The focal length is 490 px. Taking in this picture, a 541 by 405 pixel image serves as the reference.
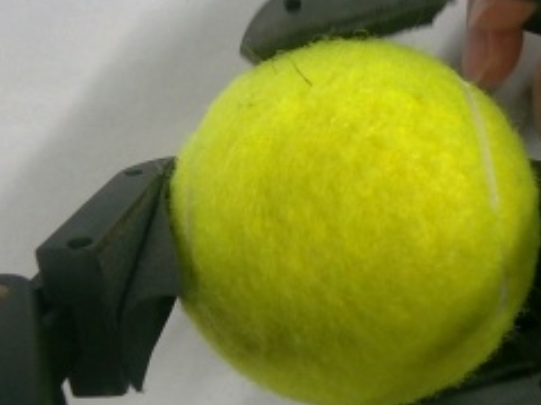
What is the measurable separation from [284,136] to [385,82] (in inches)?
0.62

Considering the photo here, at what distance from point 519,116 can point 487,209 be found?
0.136 m

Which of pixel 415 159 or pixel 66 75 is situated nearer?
pixel 415 159

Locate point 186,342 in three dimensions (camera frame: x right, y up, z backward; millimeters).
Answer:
(-28, -48, -170)

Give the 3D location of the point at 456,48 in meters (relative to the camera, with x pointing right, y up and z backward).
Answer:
(0.067, 0.056, -0.173)

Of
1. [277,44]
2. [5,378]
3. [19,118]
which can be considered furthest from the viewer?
[19,118]

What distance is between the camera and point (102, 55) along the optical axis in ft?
0.508

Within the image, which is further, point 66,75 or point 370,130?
point 66,75

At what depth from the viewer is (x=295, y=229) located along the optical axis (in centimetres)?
6.3

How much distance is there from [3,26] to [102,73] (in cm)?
2.8

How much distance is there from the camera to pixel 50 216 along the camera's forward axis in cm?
15.7

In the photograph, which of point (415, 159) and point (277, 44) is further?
point (277, 44)

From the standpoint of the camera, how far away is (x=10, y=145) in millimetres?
153

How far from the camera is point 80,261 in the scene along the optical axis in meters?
0.070

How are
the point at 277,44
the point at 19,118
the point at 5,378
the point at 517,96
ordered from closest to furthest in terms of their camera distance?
the point at 5,378
the point at 277,44
the point at 19,118
the point at 517,96

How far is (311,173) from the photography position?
0.063m

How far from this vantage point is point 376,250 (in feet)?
0.195

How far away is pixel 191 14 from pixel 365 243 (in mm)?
123

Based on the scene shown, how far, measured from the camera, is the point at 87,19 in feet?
0.502

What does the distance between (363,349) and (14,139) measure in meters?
0.130

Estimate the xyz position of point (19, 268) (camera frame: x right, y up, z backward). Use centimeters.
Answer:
(-7.6, -2.0, -15.7)

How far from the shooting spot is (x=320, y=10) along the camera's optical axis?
0.091m

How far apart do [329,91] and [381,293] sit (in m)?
0.028
